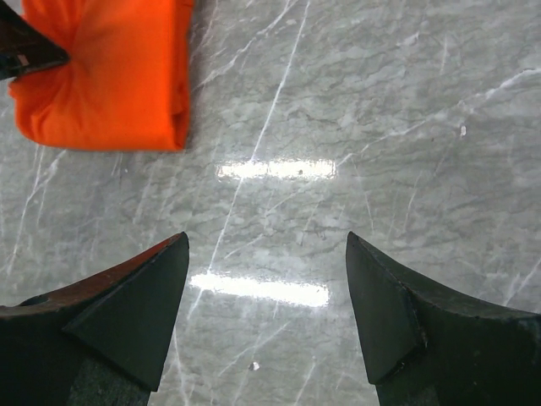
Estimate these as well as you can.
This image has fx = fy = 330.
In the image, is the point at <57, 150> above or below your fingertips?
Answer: above
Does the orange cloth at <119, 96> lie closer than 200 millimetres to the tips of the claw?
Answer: nope
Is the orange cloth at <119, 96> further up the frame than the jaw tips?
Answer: yep
